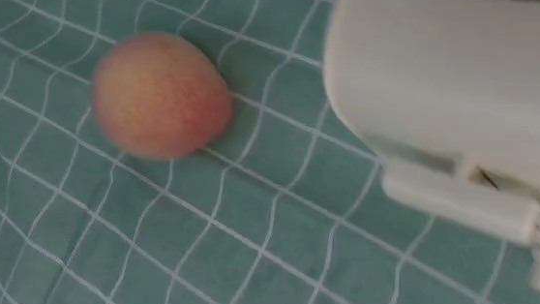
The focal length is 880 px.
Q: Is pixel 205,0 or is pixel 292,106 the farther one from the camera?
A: pixel 205,0
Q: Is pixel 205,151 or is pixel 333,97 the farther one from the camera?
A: pixel 205,151
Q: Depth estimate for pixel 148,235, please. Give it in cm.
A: 57
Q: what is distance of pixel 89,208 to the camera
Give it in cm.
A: 62
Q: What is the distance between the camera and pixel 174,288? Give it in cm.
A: 54
